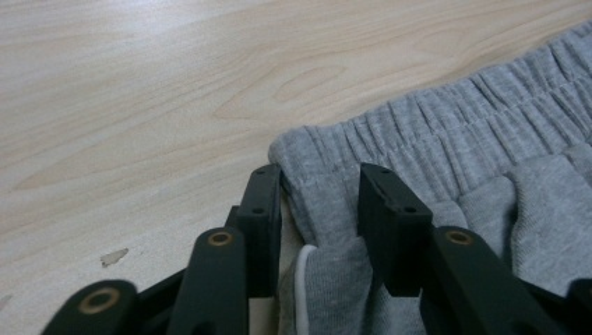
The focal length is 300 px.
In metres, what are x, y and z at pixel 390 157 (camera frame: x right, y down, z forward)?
(0.032, -0.004, 0.104)

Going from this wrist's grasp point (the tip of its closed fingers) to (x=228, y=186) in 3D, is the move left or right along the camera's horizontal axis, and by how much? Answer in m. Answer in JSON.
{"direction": "left", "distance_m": 0.035}

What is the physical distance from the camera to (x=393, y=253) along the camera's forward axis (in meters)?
0.07

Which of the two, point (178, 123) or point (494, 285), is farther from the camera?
point (178, 123)

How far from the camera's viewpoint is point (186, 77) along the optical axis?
5.06 inches

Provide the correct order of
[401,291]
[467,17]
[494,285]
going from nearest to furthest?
[494,285] → [401,291] → [467,17]

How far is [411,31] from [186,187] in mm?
133

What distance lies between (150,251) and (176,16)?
0.345ft

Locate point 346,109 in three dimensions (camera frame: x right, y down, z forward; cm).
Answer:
(2.2, -2.6, 13.3)

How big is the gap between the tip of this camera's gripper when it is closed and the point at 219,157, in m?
0.04

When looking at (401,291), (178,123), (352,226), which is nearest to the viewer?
(401,291)

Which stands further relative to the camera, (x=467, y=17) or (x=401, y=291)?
(x=467, y=17)

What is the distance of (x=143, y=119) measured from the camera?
0.392 ft

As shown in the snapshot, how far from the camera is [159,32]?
13.5 centimetres

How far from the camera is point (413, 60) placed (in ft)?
0.48

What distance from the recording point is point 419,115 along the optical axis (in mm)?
112

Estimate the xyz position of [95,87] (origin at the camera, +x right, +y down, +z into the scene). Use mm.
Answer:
(-81, -33, 122)

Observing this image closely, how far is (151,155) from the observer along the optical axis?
0.378ft

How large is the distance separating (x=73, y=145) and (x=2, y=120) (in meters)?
0.03

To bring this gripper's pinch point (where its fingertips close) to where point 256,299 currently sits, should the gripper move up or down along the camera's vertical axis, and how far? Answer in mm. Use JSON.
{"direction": "down", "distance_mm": 34}

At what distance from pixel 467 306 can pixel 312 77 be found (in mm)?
110

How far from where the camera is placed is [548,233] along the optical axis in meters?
0.09

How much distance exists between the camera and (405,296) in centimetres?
7.5

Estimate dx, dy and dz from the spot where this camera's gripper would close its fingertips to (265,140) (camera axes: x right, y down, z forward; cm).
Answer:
(-2.2, -1.9, 1.0)

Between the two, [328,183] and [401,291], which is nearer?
[401,291]

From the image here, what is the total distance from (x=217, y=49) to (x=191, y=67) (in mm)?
14
